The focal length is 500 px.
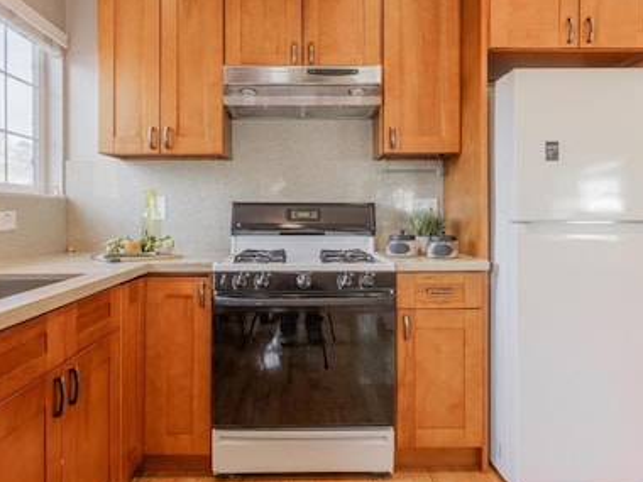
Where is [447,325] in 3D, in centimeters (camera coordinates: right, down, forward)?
(54, 36, 221)

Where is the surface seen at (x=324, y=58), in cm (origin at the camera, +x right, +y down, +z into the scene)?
(1, -89, 241)

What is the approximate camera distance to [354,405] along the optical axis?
85.8 inches

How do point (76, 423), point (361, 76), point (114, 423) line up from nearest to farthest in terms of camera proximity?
point (76, 423) < point (114, 423) < point (361, 76)

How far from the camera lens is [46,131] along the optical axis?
268 cm

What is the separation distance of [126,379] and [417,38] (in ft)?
6.61

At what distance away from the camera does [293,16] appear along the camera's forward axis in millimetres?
2395

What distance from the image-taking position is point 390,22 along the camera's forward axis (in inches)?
94.9

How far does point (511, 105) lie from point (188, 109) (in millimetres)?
1479

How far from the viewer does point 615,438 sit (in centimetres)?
205

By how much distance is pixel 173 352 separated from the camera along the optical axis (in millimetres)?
2194

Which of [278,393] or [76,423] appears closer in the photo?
[76,423]

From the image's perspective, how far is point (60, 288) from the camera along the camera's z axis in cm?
150

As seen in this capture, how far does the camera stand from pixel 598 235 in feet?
6.61

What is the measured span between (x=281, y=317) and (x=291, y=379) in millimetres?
268

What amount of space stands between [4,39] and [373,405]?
2390 millimetres

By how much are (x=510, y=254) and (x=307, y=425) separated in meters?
1.11

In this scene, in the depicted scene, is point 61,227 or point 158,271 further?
point 61,227

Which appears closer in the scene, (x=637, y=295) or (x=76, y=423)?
(x=76, y=423)

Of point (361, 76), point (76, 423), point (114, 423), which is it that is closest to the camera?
point (76, 423)

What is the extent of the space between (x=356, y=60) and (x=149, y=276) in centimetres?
140

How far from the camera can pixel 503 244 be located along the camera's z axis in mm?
2139

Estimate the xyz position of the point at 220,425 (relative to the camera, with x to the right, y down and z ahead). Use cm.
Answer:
(-43, 78, 218)
